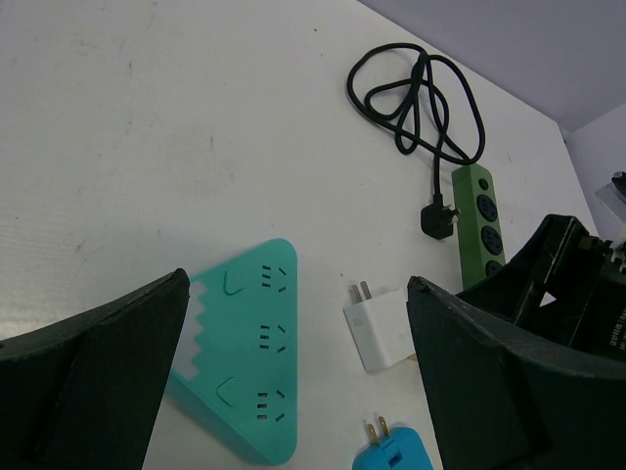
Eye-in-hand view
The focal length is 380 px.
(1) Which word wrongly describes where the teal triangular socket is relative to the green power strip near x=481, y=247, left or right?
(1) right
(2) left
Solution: 1
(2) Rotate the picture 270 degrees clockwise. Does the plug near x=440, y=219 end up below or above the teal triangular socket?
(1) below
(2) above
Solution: 2
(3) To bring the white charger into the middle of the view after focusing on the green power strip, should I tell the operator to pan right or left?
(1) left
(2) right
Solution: 1
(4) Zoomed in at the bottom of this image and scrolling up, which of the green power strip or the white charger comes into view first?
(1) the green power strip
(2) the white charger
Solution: 2
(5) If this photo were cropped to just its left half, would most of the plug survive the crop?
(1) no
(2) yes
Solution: 1
